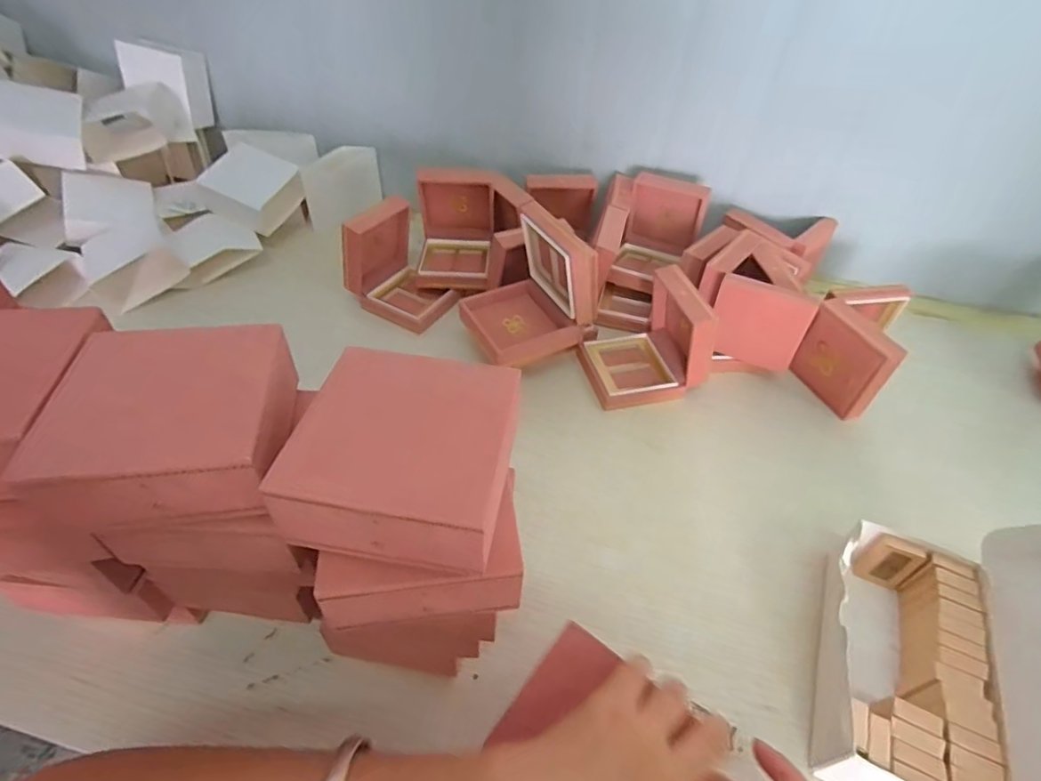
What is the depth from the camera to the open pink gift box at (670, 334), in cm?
54.8
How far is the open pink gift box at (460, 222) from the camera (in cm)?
64.2
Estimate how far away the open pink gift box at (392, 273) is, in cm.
61.4
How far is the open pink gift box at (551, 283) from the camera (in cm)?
51.5
